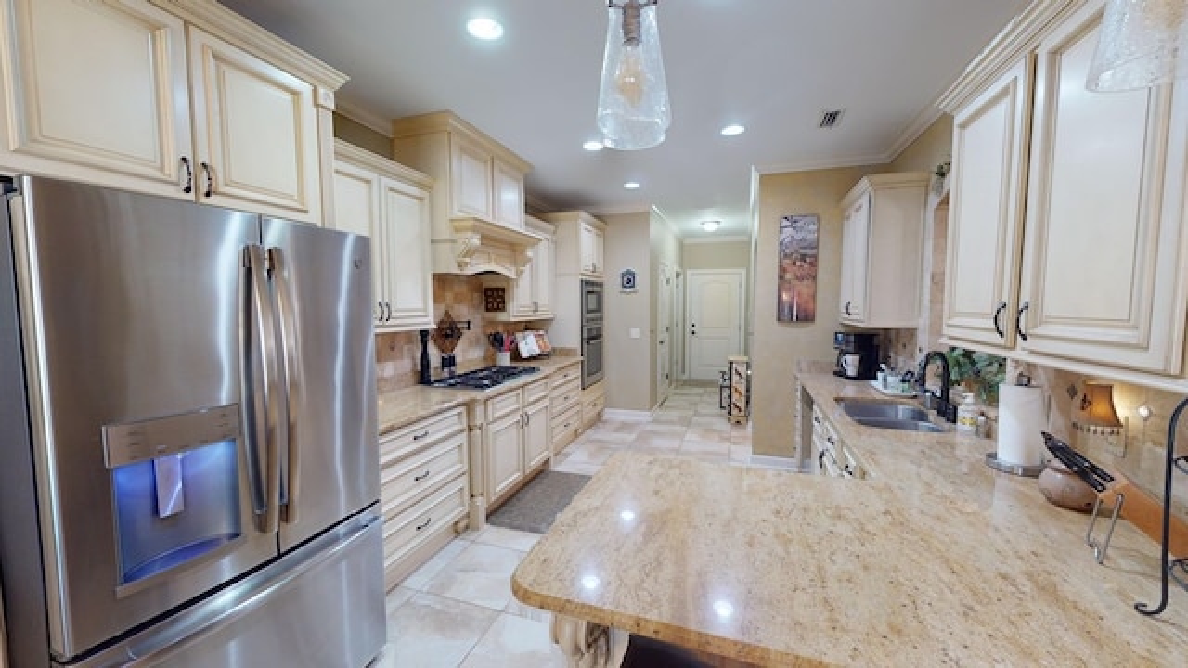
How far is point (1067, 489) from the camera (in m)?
1.246
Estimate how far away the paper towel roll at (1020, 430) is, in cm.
152.1
